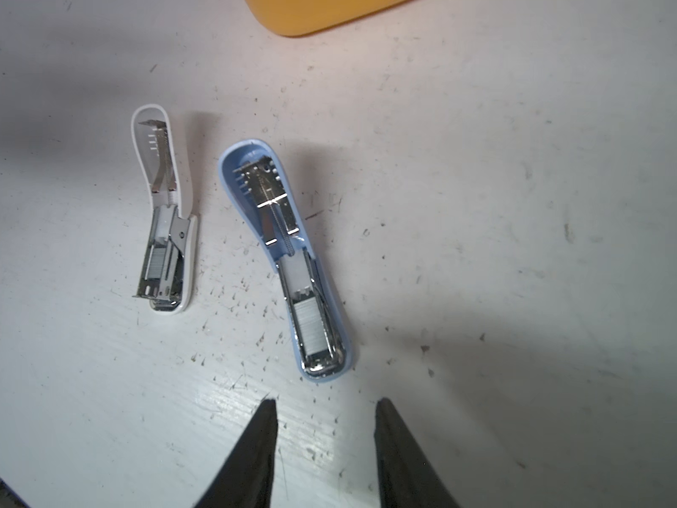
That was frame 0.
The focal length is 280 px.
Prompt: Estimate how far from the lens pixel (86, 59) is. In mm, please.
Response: ~243 mm

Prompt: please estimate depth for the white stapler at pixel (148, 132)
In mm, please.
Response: ~159 mm

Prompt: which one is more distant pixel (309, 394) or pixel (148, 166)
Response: pixel (148, 166)

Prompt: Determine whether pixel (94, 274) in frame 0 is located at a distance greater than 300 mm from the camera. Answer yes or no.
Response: no

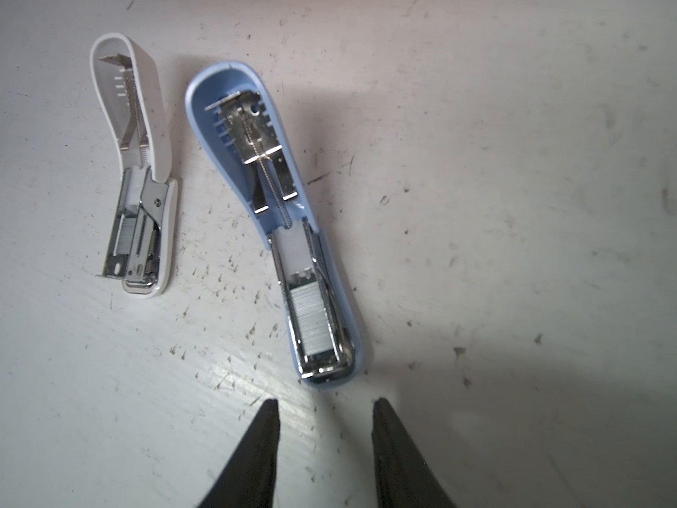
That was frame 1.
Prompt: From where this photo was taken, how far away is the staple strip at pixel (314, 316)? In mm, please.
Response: ~106 mm

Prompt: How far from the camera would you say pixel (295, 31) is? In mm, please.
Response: ~145 mm

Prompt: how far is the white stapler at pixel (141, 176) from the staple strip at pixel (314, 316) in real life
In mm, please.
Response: ~109 mm

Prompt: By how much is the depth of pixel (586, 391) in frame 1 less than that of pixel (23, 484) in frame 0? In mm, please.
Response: 73 mm

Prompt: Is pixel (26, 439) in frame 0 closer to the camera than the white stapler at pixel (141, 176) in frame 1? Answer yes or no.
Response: no

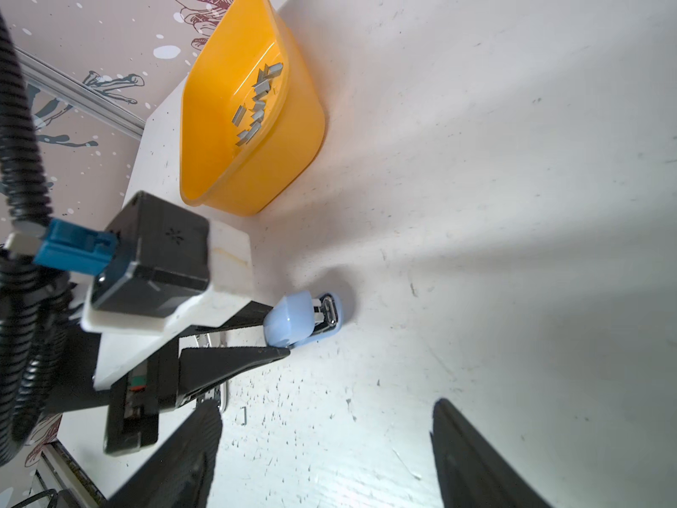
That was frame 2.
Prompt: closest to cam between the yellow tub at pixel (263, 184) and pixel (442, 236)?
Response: pixel (442, 236)

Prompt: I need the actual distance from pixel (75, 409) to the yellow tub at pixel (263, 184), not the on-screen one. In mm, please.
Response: ~193 mm

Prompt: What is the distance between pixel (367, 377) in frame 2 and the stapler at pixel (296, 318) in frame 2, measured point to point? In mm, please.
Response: ~59 mm

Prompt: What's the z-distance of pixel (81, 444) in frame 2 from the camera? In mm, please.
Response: ~450 mm

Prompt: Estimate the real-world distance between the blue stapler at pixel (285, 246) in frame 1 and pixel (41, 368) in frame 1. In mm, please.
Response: ~164 mm

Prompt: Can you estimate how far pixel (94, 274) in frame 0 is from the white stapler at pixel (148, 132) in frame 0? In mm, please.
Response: ~104 mm

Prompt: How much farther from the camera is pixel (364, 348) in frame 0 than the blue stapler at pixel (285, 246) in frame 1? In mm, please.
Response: 29 mm

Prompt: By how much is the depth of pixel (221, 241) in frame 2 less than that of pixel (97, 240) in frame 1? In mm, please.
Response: 52 mm

